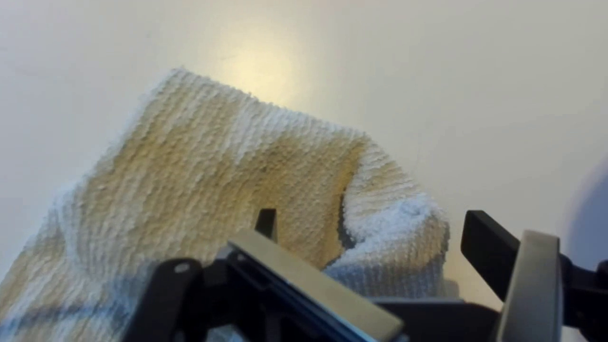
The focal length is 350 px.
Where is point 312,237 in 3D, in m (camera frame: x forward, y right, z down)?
(0.168, 0.003, 0.031)

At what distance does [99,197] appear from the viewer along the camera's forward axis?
141 millimetres

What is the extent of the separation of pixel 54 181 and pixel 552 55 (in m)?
0.317

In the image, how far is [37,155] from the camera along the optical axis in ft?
0.647

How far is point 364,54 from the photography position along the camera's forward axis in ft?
0.714

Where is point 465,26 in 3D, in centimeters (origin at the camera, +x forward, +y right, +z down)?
(22.4, 10.3, -9.4)

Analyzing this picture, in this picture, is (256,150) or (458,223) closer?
(256,150)

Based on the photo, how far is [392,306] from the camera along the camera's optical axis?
92 mm

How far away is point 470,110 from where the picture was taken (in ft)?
0.733

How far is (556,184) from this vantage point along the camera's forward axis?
9.02 inches

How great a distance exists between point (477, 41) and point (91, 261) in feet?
0.808

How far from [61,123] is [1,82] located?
3.9 centimetres

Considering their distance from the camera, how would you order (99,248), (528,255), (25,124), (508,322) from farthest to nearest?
(25,124) > (99,248) > (528,255) > (508,322)

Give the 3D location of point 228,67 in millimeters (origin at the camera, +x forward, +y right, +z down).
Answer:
(208, -46, -63)

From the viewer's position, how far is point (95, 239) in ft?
0.461

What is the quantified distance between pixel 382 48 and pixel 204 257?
16.2cm

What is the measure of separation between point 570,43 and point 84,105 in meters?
0.307

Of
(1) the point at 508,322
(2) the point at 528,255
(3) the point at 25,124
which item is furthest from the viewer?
(3) the point at 25,124

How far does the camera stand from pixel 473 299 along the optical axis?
22.4 centimetres

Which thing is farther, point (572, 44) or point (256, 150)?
point (572, 44)

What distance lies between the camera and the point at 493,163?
22.5 centimetres

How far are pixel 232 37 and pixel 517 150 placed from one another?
0.194 metres
